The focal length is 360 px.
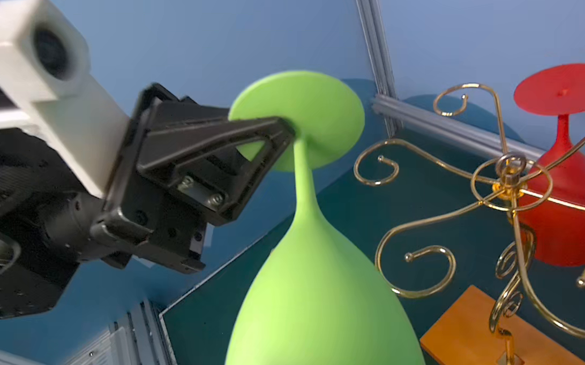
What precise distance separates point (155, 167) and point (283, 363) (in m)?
0.13

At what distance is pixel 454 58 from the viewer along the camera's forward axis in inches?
28.04

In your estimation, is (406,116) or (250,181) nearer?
(250,181)

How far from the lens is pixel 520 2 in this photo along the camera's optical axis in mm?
538

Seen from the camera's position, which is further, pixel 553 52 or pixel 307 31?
pixel 307 31

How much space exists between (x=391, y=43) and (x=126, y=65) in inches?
22.13

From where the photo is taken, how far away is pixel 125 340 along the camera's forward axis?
781 mm

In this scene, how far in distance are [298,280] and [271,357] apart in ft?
0.09

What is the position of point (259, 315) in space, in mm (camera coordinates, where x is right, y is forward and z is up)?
(-11, 127, -44)

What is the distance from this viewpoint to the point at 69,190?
0.834ft

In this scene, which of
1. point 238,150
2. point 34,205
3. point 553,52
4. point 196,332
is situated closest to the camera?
point 238,150

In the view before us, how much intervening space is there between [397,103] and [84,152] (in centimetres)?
80.0

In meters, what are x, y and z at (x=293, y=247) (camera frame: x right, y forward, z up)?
(0.001, 0.143, -0.024)

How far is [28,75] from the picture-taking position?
6.68 inches

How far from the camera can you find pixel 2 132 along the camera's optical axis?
239 millimetres

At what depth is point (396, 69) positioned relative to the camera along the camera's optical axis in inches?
35.20

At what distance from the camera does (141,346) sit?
750mm

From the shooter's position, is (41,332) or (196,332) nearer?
(196,332)

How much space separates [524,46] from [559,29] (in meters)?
0.06

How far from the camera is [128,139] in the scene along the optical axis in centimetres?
22.3

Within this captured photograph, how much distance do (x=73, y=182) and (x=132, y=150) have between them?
61 mm

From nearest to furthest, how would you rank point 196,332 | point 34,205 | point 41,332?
point 34,205, point 196,332, point 41,332

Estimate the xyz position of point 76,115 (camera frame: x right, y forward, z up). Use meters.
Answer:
(-0.105, 0.199, 0.030)
